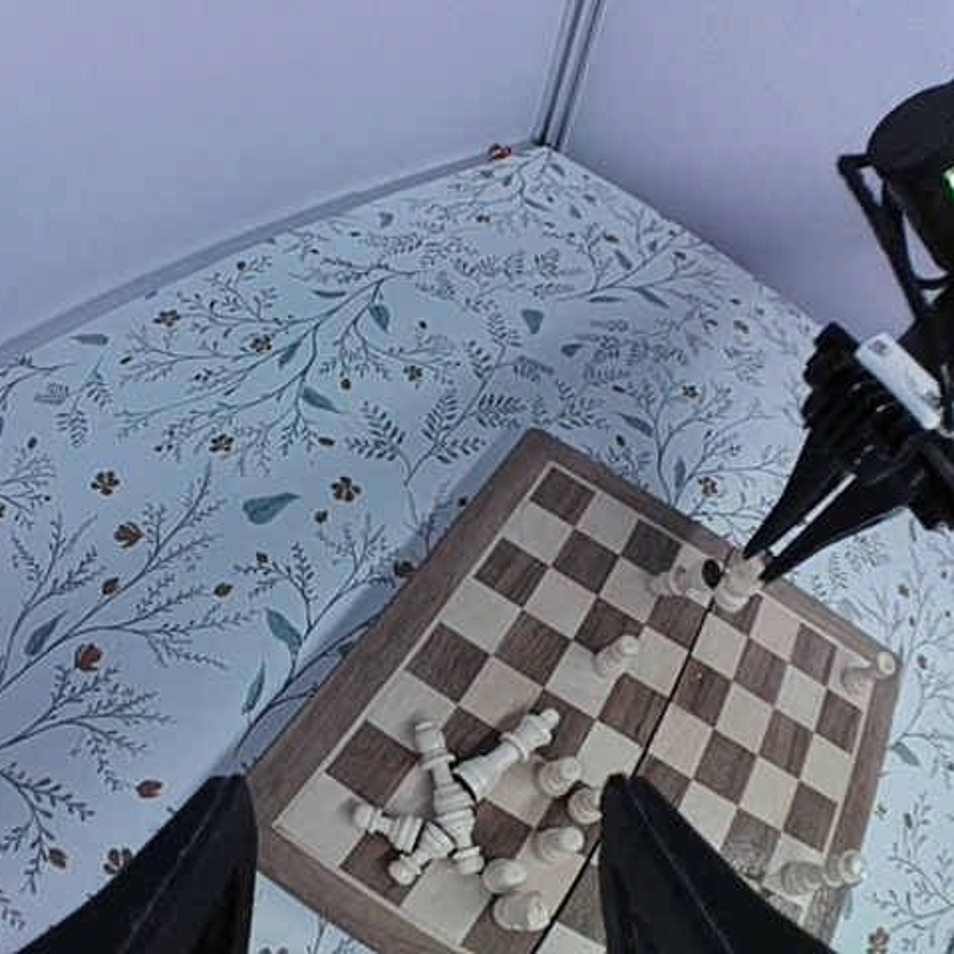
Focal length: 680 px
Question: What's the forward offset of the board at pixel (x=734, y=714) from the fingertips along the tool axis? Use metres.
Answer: About 0.163 metres along the axis.

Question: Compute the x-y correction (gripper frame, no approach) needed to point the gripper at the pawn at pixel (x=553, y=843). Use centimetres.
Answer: To line the gripper up with the pawn at pixel (x=553, y=843) in its own frame, it should move 5.2 centimetres to the right and 16.0 centimetres down.

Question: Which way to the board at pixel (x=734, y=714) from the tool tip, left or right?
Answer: The answer is right.

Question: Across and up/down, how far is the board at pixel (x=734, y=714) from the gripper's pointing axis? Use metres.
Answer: It's 0.158 metres to the right and 0.160 metres down in the gripper's frame.

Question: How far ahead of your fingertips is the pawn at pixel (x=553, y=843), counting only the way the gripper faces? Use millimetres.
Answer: Estimated 95 millimetres.

